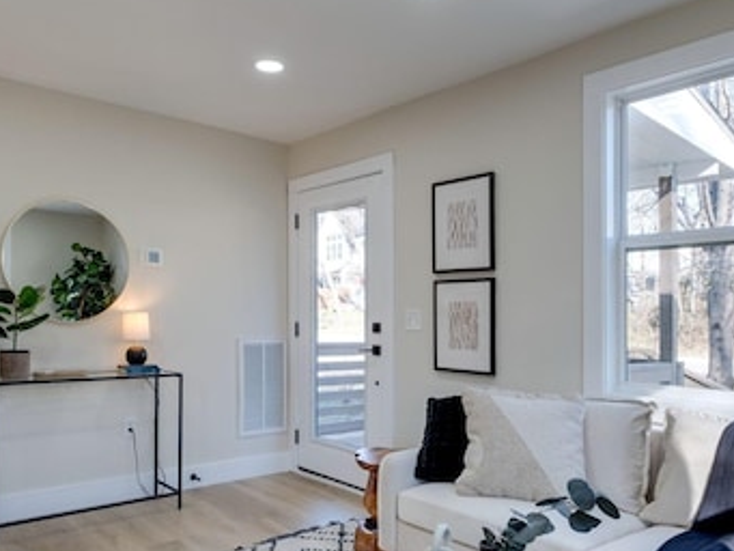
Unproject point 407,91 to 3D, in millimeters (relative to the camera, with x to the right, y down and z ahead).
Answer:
(227, -1075, 3978)

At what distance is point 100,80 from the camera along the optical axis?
3692mm

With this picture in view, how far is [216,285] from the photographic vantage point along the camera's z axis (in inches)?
178

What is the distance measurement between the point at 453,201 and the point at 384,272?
27.0 inches

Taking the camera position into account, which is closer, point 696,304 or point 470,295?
point 696,304

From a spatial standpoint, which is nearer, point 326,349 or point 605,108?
point 605,108

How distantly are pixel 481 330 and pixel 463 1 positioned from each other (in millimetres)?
1640

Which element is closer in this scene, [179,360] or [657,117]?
[657,117]

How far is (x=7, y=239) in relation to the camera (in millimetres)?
3577

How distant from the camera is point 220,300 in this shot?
454cm

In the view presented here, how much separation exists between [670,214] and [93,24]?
275cm

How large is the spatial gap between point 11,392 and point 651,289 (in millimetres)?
3418

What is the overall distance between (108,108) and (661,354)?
11.2 ft

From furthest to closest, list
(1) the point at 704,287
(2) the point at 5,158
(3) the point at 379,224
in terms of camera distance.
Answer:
(3) the point at 379,224, (2) the point at 5,158, (1) the point at 704,287

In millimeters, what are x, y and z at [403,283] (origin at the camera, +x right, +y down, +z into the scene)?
(216, 56, 4105)

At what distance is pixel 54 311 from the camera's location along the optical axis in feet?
12.3

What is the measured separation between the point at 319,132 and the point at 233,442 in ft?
7.57

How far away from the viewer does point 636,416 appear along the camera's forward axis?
106 inches

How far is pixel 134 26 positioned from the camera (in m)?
3.03

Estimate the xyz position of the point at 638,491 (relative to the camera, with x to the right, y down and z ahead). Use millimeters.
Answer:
(1057, 855, 2590)

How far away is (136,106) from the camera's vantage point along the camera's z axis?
13.6ft

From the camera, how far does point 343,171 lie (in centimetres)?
454

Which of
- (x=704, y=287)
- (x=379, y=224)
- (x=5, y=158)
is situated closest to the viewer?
(x=704, y=287)
